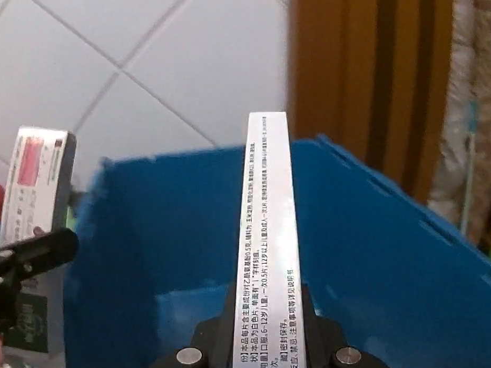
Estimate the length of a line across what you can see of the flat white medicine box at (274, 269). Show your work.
Actual size ≈ 1.9 cm
Edge pixels: (237, 269), (300, 269)
Apparent size = 300 - 237 = 63 px
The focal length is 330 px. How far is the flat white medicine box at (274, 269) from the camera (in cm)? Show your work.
Distance from the camera = focal length × actual size / apparent size = 330 × 1.9 / 63 = 10.0 cm
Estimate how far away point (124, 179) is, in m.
0.50
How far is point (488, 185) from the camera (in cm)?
102.4
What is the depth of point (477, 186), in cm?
101.2
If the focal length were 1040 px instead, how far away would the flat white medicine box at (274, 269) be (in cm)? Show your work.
Distance from the camera = focal length × actual size / apparent size = 1040 × 1.9 / 63 = 31.4 cm
